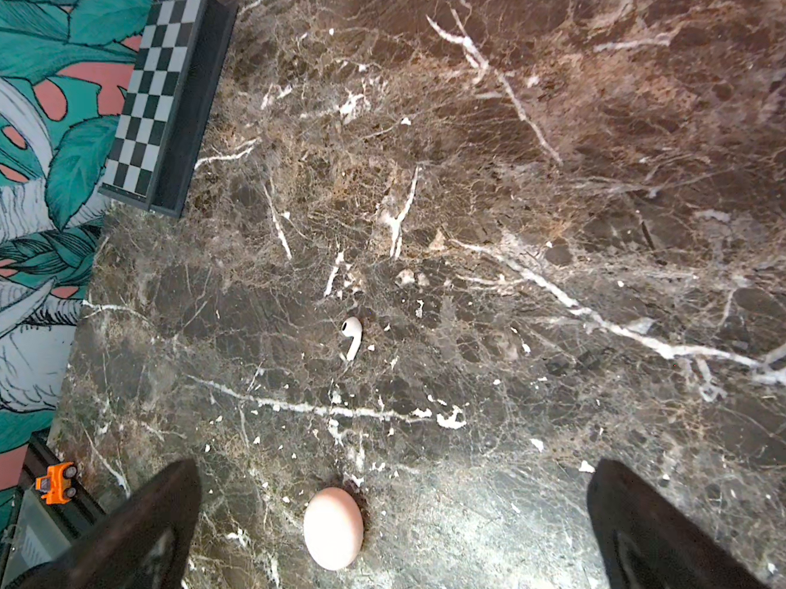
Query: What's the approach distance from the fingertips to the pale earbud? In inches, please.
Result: About 7.8 inches.
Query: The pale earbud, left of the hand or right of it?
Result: Left.
